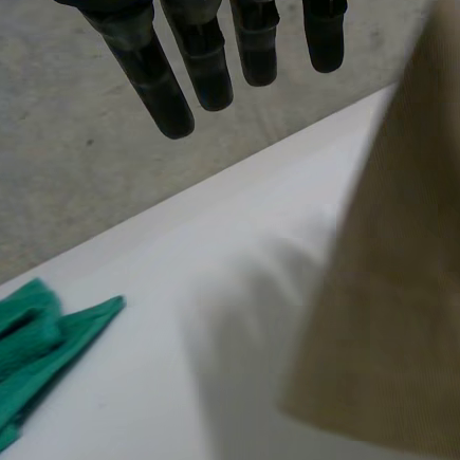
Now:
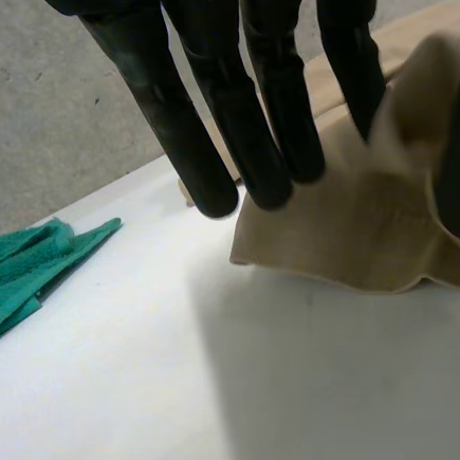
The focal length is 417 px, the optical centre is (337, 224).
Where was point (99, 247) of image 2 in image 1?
[99, 338]
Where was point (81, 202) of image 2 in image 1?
[67, 256]
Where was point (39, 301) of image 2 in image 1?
[19, 428]
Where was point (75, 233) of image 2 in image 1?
[66, 310]
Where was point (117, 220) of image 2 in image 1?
[120, 299]
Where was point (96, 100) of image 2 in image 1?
[89, 142]
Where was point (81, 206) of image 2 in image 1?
[68, 263]
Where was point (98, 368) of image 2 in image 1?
out of view
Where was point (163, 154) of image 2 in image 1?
[161, 201]
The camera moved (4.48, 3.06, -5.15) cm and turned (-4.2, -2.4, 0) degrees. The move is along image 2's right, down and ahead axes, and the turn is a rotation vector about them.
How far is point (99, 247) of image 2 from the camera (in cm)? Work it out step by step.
Match in image 1: (99, 338)
Lens distortion: small
With the camera's turn undone = (99, 338) rotated by (4.2, 2.4, 0) degrees = (125, 304)
Shift in y = 304 - 247 = 57 px
Pixels from centre = 304 - 224 = 80 px
Depth = (focal length * move down - pixels from centre * move ahead) / shift = (417 * 3.06 - 80 * (-5.15)) / 57 = (1276.02 - (-412)) / 57 = 1688.02 / 57 = 29.6 cm
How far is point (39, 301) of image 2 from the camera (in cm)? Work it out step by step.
Match in image 1: (19, 428)
Lens distortion: small
With the camera's turn undone = (19, 428) rotated by (4.2, 2.4, 0) degrees = (55, 386)
Shift in y = 386 - 301 = 85 px
Pixels from centre = 386 - 224 = 162 px
Depth = (focal length * move down - pixels from centre * move ahead) / shift = (417 * 3.06 - 162 * (-5.15)) / 85 = (1276.02 - (-834.3)) / 85 = 2110.32 / 85 = 24.8 cm
